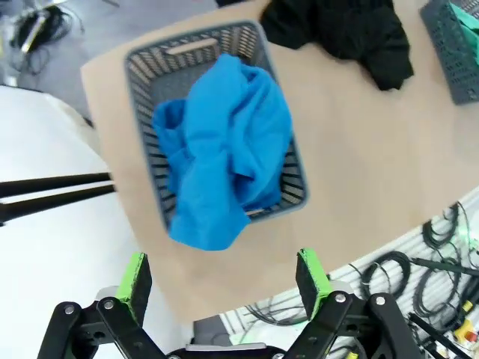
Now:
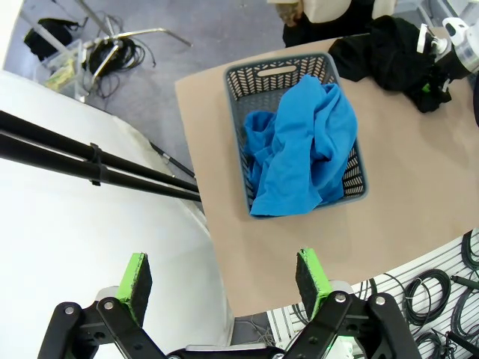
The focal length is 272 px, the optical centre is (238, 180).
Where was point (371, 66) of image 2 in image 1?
[317, 30]
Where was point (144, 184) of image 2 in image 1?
[54, 200]
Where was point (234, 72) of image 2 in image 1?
[136, 54]
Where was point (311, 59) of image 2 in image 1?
[235, 29]
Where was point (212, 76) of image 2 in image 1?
[121, 55]
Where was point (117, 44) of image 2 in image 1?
[42, 16]
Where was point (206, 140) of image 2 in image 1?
[119, 136]
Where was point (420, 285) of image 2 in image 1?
[378, 269]
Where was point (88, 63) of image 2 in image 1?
[17, 39]
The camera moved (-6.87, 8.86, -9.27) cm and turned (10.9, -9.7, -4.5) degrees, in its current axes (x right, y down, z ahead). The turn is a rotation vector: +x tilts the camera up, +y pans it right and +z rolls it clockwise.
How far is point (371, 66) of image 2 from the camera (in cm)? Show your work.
Same point in image 1: (317, 30)
Lens distortion: too large to triangulate
Estimated depth ≈ 57.0 cm
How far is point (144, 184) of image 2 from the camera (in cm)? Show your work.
Same point in image 1: (54, 200)
Lens distortion: too large to triangulate
Estimated depth ≈ 54.7 cm
